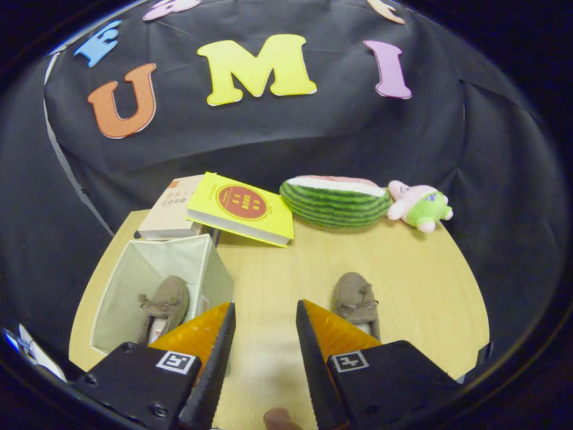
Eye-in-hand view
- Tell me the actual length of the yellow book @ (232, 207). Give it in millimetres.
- 262 millimeters.
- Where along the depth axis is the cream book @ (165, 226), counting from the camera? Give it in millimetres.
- 451 millimeters.
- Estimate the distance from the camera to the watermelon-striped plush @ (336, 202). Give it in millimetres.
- 444 millimeters.
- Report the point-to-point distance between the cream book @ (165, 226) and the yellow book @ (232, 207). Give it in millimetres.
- 173 millimeters.
